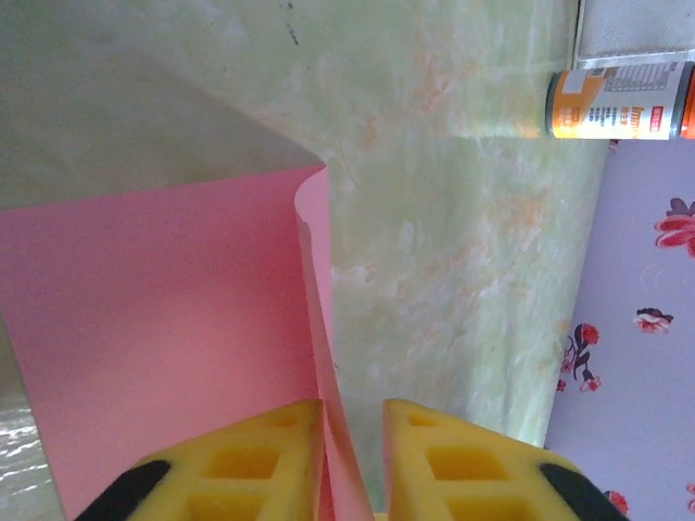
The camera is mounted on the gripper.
Guess how far the paper at (164, 305) is from the lens. Give it in cm. -> 11
Estimate depth: point (401, 482). Give it in cm. -> 6
closer to camera: point (658, 20) or point (307, 467)? -> point (307, 467)
i need the depth for point (457, 261)
Give it in cm. -> 26
Estimate how far from the lens point (427, 276) is. Give it in cm. -> 23
